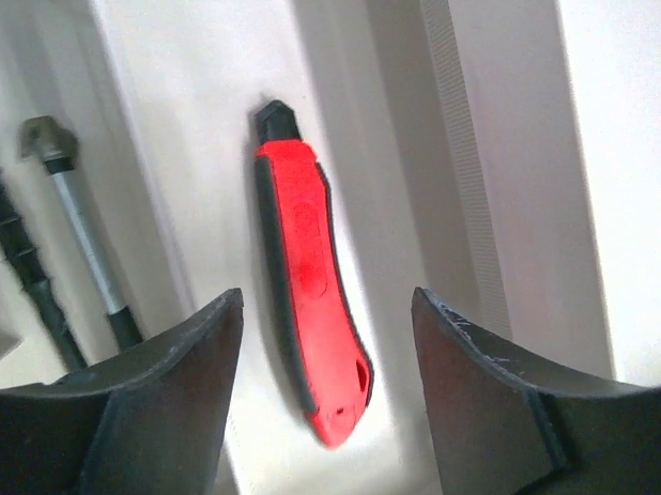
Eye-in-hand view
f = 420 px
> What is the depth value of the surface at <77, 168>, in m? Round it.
0.25
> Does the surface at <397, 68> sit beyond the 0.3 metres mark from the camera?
No.
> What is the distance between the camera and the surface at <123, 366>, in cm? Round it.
8
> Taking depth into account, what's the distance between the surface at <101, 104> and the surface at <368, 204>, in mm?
182
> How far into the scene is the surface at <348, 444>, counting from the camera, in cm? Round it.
21
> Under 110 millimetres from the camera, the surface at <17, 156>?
No.
